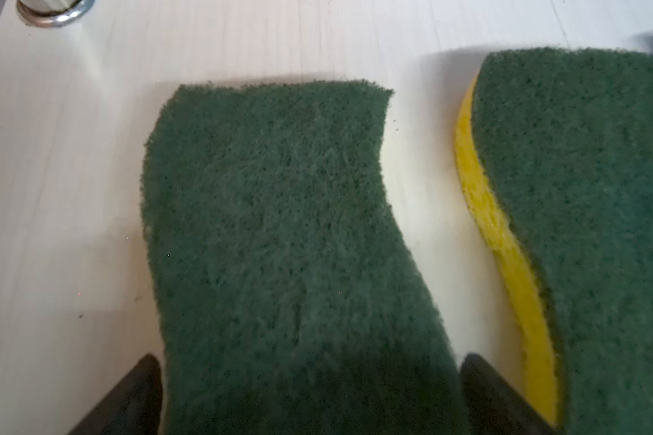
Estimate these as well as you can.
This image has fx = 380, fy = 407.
- Suppose I mirror this picture across its horizontal axis. Would the yellow sponge at pixel (x=542, y=385) then appear on the right or left?
- Right.
- From the camera's view, which of right or left makes the statement 'the yellow sponge at pixel (x=542, y=385) lies to the ___ of the dark-green sponge at pixel (x=316, y=409)' true?
- Right.
